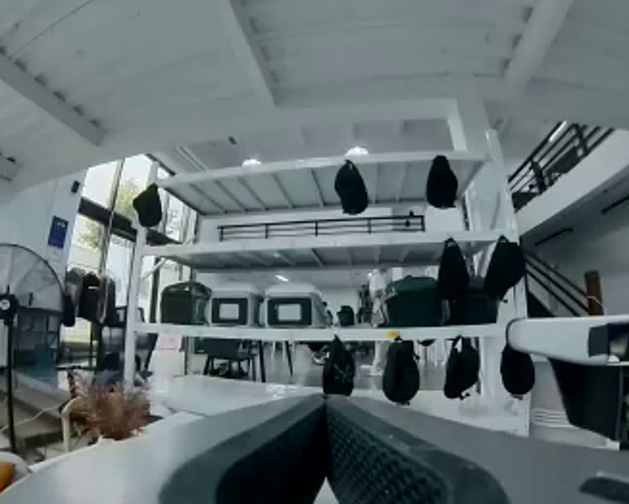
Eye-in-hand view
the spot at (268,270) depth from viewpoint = 1.99 m
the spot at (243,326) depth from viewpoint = 1.47 m
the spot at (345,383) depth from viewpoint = 1.12 m
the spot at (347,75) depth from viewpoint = 2.11 m
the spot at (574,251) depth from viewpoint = 4.04 m
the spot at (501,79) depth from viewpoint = 1.97 m
